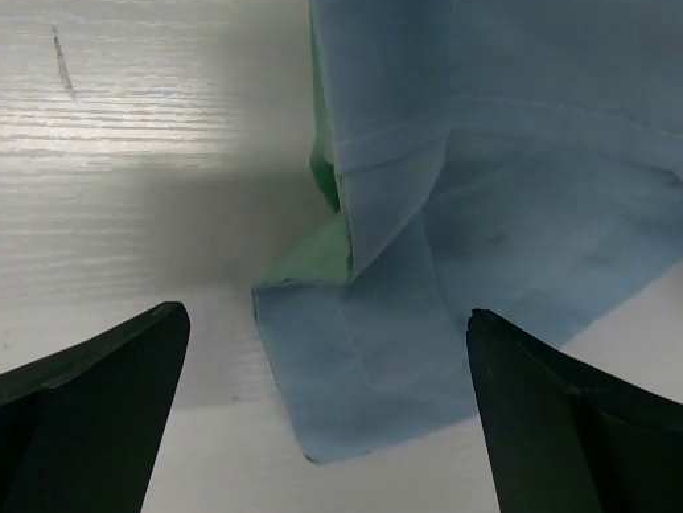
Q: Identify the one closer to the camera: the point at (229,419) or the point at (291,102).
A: the point at (291,102)
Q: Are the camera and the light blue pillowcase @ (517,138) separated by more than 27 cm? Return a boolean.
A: false
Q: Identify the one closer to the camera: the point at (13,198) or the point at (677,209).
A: the point at (13,198)
